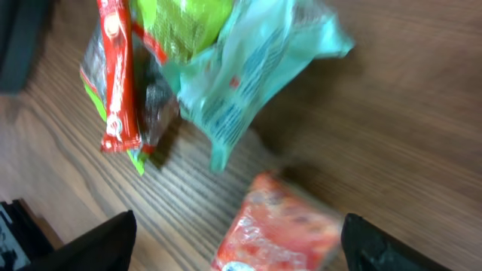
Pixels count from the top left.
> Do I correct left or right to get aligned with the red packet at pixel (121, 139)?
Left.
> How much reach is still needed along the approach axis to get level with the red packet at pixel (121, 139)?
Around 9.4cm.
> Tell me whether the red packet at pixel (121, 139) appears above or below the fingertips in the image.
Above.
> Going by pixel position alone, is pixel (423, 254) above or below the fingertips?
Below.
